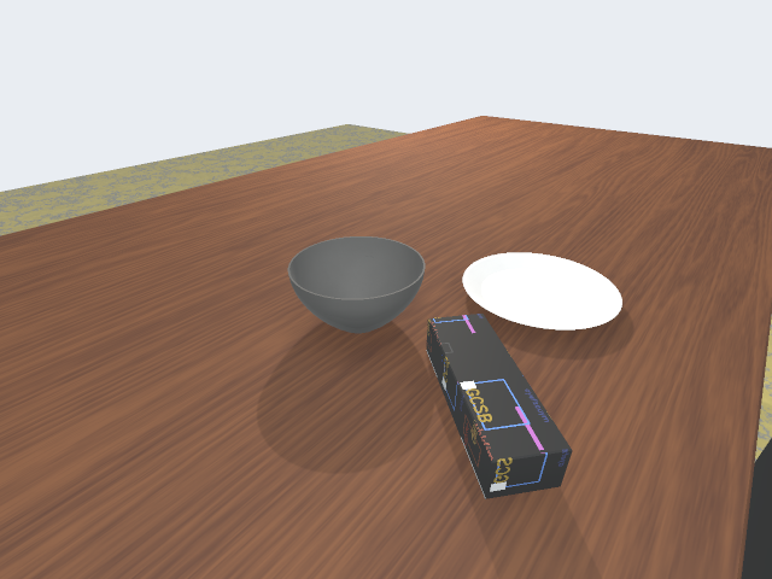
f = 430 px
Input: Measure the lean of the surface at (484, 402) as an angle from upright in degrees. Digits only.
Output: 90
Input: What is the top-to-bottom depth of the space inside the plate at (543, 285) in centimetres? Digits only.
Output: 1.0
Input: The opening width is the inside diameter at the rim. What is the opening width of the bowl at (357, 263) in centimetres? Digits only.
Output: 10.7
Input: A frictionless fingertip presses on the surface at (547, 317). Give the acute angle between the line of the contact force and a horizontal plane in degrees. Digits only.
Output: 90
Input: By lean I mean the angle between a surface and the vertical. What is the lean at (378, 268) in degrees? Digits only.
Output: 32
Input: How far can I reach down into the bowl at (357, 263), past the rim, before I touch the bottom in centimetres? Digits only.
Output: 5.1
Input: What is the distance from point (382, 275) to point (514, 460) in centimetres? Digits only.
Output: 21.3
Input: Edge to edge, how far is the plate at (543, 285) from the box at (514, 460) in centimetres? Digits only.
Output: 3.0
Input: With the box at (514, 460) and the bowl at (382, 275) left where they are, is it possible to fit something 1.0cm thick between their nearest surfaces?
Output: yes
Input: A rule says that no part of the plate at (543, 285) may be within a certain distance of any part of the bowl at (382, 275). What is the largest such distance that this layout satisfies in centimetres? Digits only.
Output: 5.5
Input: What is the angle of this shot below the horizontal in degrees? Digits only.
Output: 31
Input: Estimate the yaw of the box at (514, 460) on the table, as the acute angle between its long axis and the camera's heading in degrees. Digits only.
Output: 10
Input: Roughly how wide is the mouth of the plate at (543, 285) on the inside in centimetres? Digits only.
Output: 13.8
